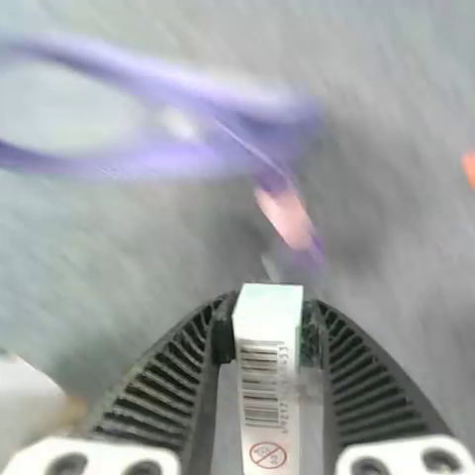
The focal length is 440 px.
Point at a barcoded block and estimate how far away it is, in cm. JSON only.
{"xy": [264, 382], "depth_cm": 12.2}
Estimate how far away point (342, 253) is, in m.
0.311
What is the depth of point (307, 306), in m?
0.126
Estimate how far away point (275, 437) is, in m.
0.131
